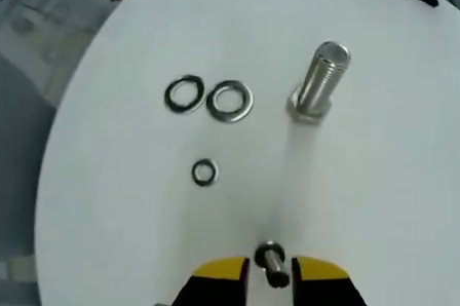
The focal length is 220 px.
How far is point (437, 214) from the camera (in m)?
0.14
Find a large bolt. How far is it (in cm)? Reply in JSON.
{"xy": [317, 81], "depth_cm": 11.5}
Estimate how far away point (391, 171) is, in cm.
15.1
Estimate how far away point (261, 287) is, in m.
0.13
